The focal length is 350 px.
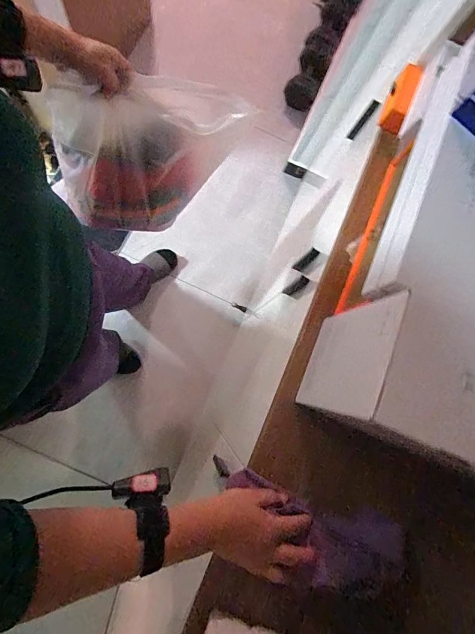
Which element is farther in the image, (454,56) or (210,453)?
(210,453)

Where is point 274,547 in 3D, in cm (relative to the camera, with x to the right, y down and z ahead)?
(4.1, 27.0, 43.4)

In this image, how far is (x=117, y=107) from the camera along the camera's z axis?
1.723 feet

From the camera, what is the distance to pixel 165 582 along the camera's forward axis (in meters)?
0.70

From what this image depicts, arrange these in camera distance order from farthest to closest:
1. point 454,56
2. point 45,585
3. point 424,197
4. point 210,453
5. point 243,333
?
point 243,333 → point 210,453 → point 454,56 → point 424,197 → point 45,585

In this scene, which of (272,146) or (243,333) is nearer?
(243,333)

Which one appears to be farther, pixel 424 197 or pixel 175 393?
pixel 175 393

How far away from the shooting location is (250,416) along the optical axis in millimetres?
1248

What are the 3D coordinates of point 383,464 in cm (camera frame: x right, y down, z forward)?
(20.6, 21.0, 53.1)

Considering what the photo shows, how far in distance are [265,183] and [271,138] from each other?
0.21 metres

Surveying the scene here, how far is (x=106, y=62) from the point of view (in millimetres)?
470

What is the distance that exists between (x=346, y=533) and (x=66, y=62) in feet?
2.45

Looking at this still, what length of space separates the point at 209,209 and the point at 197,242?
0.18 metres

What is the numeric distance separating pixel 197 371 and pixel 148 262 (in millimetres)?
452

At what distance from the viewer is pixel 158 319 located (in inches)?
53.03

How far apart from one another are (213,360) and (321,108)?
3.268 ft

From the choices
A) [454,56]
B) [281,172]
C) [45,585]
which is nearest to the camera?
[45,585]

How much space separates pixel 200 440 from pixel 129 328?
1.586 feet

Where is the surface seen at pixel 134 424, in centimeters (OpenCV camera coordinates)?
(-37.5, 38.2, 125.5)

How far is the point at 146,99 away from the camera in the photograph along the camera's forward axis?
1.736ft

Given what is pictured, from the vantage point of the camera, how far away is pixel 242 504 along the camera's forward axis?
1.458ft

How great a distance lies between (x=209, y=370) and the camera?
1317mm

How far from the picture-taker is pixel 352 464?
548 millimetres
